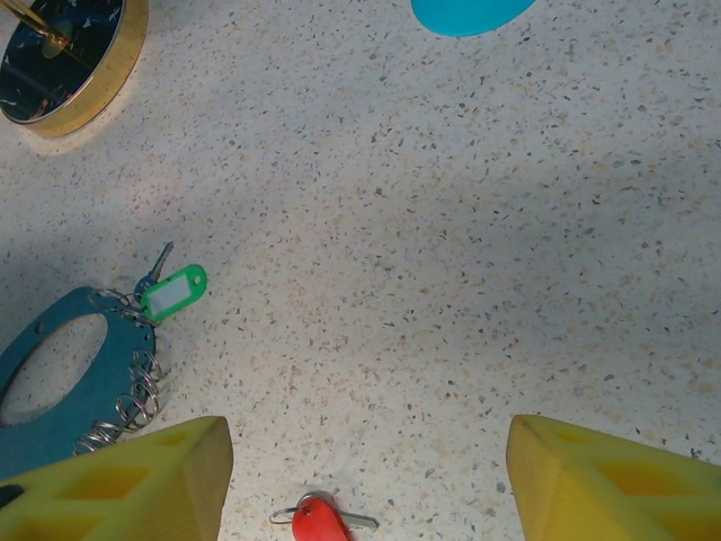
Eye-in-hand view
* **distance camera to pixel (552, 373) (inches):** 6.9
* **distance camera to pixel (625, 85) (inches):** 7.5
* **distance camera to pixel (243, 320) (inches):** 9.5
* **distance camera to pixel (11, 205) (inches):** 14.4
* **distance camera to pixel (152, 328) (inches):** 10.5
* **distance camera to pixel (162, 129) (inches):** 12.1
